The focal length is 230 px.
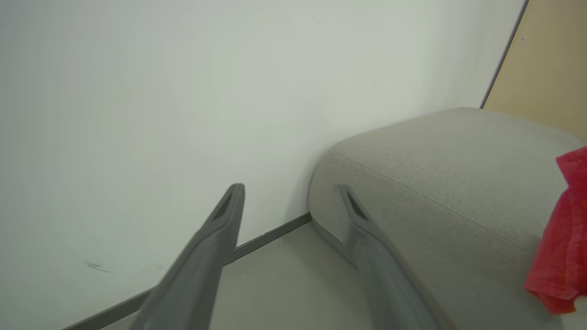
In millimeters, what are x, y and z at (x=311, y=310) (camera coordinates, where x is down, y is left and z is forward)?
(366, -45, 542)

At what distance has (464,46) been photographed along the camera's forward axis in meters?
0.927

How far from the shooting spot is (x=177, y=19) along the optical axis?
33.2cm

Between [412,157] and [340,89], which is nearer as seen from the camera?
[412,157]

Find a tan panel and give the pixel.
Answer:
[550,69]

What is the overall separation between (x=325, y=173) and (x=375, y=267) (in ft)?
1.737

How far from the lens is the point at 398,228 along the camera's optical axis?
0.446 m

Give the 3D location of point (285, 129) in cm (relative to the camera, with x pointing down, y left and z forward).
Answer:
(-7.4, 2.0, 54.8)

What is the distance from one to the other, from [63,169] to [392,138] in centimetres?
66.2

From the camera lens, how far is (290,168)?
619 mm

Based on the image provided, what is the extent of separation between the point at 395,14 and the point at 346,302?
30.39 inches

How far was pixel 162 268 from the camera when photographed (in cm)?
50.4

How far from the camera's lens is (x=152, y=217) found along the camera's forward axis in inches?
17.34

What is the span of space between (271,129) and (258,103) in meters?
0.071

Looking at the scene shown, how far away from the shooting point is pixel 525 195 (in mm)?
382

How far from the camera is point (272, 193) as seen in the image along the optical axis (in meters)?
0.622

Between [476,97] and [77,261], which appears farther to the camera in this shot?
[476,97]

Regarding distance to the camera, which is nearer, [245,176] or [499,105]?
[245,176]
